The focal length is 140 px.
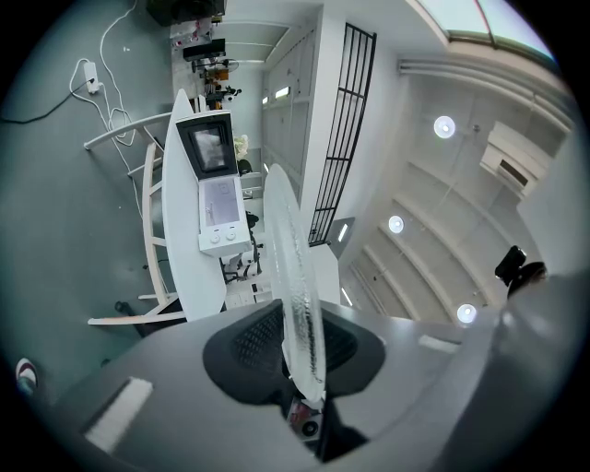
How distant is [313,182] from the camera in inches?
106.47

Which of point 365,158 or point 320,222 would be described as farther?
point 320,222

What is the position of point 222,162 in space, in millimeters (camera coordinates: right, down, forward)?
(-395, -398, 677)

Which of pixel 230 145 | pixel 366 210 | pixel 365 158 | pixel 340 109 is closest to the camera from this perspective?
pixel 230 145

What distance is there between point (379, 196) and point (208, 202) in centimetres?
407.8

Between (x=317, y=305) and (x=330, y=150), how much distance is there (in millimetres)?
2994

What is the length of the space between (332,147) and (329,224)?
2065 mm

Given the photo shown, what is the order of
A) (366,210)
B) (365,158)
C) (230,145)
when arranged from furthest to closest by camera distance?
1. (366,210)
2. (365,158)
3. (230,145)

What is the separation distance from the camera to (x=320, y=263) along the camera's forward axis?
3.55m

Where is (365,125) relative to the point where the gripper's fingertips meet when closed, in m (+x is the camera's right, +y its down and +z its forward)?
(1.427, -2.216, 2.064)

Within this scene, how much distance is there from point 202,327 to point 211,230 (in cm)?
70.9

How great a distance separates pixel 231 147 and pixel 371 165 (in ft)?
10.85

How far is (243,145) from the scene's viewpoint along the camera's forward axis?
794mm

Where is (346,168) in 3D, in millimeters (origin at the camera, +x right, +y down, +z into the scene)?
(1155, -1448, 2782)

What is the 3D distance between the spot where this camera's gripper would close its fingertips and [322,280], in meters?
3.42

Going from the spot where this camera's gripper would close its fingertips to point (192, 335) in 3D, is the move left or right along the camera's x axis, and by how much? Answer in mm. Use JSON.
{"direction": "left", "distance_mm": 61}

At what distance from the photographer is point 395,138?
238.9cm

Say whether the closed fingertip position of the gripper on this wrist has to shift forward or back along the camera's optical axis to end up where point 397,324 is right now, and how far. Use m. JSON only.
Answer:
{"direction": "back", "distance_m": 0.053}

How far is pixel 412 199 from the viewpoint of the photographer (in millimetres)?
2925

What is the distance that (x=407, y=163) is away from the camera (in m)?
2.85

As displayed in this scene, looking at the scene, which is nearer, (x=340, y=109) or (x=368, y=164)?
(x=340, y=109)

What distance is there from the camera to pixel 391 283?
11.069 ft

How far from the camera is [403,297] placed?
300.6 centimetres

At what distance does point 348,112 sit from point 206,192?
2.76 meters

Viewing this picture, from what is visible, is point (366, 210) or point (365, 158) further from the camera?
point (366, 210)

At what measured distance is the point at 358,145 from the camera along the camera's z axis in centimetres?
244.7

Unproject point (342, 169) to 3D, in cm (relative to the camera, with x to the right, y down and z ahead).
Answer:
(107.1, -142.3, 279.2)
